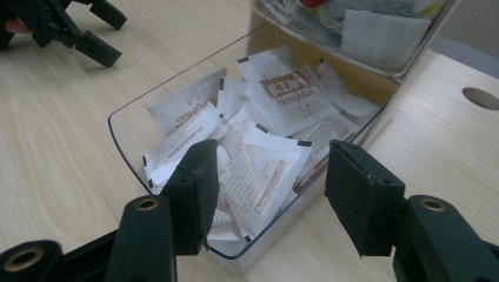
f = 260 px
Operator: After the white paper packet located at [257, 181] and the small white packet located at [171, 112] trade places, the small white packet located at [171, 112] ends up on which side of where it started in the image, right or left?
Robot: right
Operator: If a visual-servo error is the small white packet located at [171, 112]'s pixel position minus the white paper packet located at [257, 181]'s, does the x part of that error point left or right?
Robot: left
